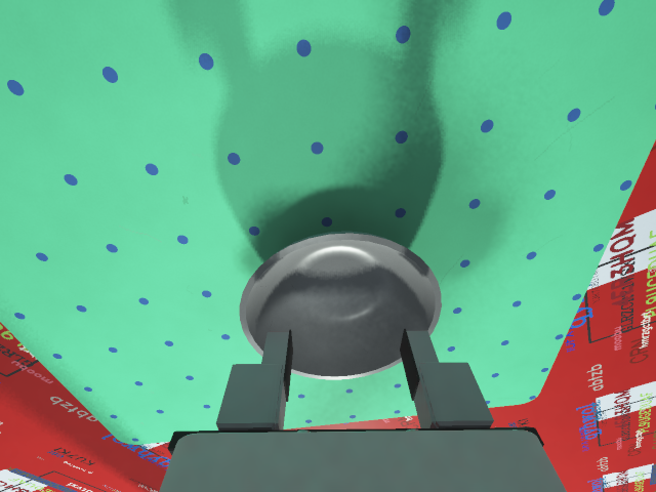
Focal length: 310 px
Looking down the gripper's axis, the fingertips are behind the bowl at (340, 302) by 33 mm.
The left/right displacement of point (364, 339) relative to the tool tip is 12 mm to the right.
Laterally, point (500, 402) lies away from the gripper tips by 130 mm to the right.
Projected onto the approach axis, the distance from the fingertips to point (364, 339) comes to 23 mm.
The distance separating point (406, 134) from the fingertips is 94 mm.
